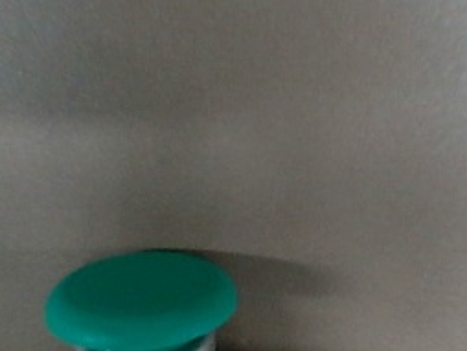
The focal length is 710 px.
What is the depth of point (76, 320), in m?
0.134
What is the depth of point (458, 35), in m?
0.140
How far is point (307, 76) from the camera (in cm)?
14.5
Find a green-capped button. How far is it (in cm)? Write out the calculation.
Position in the image: (136, 309)
Edge pixels: (46, 309), (234, 309)
Apparent span = 234 − 46 = 188 px
True span ≈ 3.6 cm
Distance = focal length × true span ÷ apparent span = 710 × 3.6 ÷ 188 = 13.6 cm
